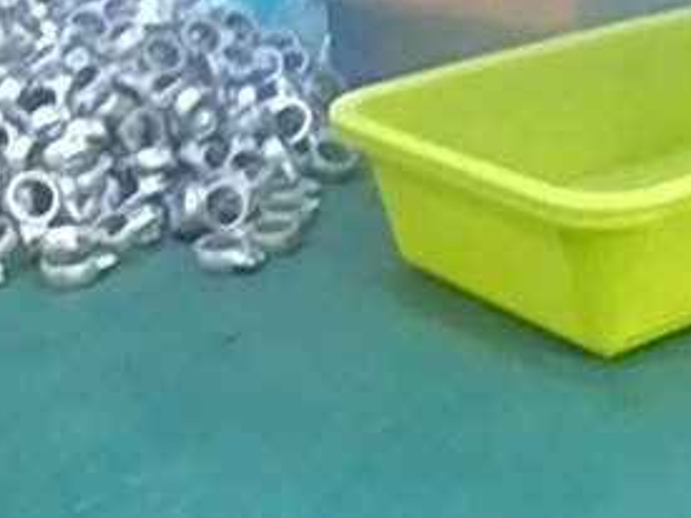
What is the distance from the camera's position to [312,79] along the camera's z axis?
2.925 ft

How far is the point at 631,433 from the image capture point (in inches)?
20.57

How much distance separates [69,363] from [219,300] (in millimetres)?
89

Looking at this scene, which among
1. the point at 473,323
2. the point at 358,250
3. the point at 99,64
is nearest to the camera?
the point at 473,323

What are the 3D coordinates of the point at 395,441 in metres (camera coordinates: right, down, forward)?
(0.018, 0.065, 0.530)

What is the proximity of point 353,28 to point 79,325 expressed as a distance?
1.202 ft

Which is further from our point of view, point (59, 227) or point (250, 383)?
point (59, 227)

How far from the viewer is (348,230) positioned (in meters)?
0.717

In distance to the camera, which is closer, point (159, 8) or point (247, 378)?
point (247, 378)

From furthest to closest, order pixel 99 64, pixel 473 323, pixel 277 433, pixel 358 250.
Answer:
pixel 99 64 → pixel 358 250 → pixel 473 323 → pixel 277 433

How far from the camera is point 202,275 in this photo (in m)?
0.682

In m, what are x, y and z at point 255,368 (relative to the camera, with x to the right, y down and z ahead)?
(-0.036, 0.043, 0.589)

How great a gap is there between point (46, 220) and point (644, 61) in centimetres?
30.7

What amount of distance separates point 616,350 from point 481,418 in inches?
2.72

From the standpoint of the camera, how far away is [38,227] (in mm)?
694

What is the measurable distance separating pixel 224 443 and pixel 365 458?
2.06 inches

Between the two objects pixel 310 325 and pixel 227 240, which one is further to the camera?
pixel 227 240

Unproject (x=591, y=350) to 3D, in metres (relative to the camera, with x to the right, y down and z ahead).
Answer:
(0.096, 0.036, 0.577)

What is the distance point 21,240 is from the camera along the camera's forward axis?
2.271ft

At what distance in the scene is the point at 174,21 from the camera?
0.860 m

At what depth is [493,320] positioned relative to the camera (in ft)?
2.012

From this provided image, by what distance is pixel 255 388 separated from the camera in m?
0.570

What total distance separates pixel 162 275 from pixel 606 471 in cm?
26.6
